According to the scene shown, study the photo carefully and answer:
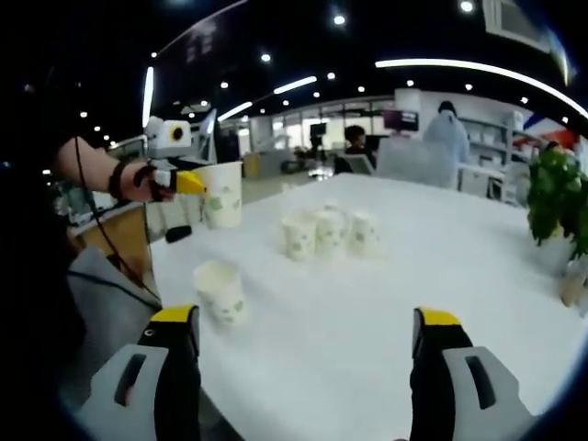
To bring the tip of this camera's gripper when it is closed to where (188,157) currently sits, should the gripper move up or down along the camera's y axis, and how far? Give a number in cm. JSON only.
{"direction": "up", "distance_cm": 17.4}

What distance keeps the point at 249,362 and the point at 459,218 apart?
0.704 metres

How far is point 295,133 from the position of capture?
535.7cm

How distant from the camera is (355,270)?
34.8 cm

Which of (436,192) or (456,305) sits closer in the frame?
(456,305)

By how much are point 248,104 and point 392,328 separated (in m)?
6.111

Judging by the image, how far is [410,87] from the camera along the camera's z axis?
135.54 inches

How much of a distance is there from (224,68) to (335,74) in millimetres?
2519

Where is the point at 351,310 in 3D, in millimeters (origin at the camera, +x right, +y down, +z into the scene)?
(69, 127, 259)

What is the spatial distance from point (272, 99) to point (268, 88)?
82.1 centimetres

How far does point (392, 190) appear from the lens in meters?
0.844

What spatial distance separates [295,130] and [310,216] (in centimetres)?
565.9

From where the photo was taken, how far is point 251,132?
16.990ft

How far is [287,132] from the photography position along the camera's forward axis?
5328 millimetres

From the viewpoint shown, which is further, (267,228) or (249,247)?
(267,228)

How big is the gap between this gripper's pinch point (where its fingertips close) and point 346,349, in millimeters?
130

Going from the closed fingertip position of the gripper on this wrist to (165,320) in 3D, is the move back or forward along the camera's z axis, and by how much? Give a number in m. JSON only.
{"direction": "back", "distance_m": 0.055}

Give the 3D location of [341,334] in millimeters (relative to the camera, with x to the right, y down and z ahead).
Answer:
(49, 145, 222)

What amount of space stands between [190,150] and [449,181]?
116.1 cm

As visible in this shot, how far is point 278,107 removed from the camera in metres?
5.075

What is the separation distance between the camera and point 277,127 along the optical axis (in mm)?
5251

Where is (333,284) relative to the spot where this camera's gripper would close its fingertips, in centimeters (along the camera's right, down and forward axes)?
(3.9, 4.7, 19.0)

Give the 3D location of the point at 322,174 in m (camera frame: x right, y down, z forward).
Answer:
(0.475, -1.314, 5.044)

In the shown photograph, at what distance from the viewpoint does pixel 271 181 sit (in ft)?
16.902

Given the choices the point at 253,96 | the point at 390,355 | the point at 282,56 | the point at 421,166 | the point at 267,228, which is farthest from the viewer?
the point at 253,96

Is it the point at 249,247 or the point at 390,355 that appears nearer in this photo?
the point at 390,355

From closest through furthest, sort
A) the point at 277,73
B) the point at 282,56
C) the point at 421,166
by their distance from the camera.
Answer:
the point at 421,166
the point at 282,56
the point at 277,73
